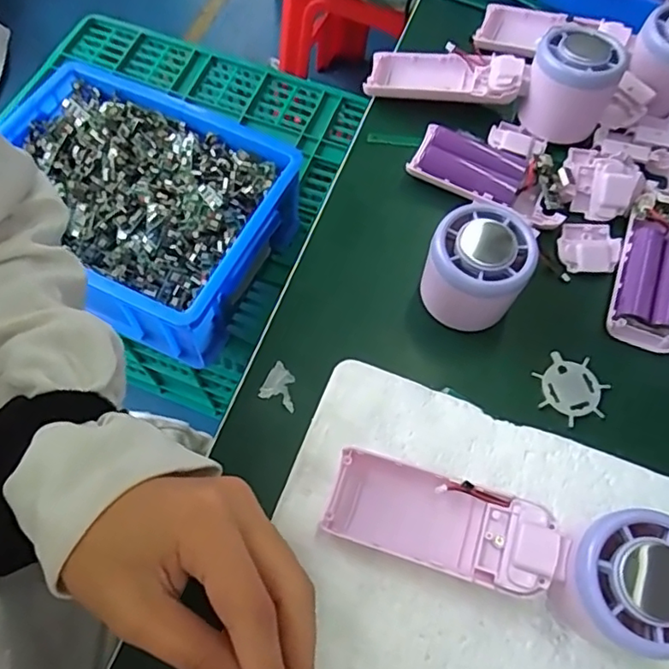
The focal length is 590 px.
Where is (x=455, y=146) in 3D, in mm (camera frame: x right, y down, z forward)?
(80, -124, 387)

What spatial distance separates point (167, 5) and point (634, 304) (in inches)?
65.95

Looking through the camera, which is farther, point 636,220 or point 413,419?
point 636,220

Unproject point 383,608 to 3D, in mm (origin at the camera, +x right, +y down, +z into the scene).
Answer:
(23, 130, 278)

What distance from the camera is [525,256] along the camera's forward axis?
1.041 ft

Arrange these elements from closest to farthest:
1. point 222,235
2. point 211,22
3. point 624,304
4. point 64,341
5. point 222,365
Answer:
1. point 64,341
2. point 624,304
3. point 222,235
4. point 222,365
5. point 211,22

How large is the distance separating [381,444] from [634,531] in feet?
0.40

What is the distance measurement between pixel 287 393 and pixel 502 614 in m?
0.16

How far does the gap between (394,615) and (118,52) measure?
93.9 centimetres

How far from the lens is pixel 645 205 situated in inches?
14.56

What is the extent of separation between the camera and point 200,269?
2.167 feet

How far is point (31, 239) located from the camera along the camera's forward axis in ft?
1.10

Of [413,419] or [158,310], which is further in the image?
[158,310]

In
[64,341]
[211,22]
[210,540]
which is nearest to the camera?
[210,540]

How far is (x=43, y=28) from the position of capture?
1668 millimetres

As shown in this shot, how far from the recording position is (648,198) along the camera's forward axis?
374 millimetres

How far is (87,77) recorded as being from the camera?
2.380 ft

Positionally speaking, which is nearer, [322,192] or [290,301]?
[290,301]

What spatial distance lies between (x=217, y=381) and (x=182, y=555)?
2.084ft

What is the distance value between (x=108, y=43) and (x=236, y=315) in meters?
0.52

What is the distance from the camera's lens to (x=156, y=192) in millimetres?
671

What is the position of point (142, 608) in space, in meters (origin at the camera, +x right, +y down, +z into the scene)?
(-0.076, 0.109, 0.233)

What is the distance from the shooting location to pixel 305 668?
234 millimetres
